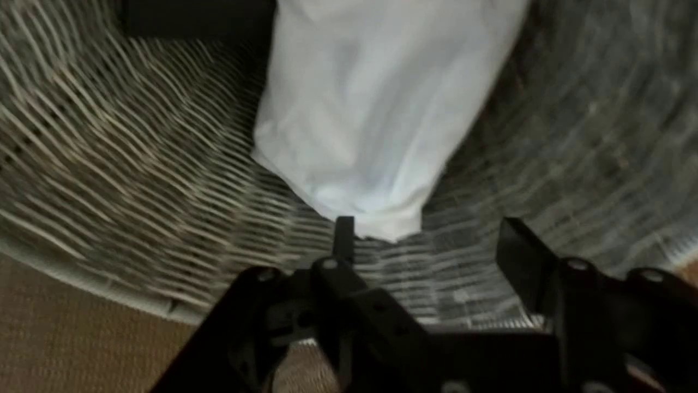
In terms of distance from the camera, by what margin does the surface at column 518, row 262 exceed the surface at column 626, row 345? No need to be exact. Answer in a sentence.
Behind the surface at column 626, row 345, at a greater camera distance, sits the surface at column 518, row 262, by 0.03 m.
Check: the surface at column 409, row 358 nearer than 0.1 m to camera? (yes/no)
Yes.
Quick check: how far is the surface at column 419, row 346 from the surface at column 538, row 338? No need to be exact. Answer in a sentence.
In the real scene, the surface at column 419, row 346 and the surface at column 538, row 338 are separated by 0.03 m, point to point.
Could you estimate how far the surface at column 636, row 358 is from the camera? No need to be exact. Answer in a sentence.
In this image, the depth of the surface at column 636, row 358 is roughly 0.11 m.
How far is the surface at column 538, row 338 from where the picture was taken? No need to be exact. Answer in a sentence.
The camera sees the surface at column 538, row 338 at a depth of 0.09 m.
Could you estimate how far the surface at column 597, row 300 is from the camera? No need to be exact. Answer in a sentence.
The surface at column 597, row 300 lies at roughly 0.10 m from the camera.
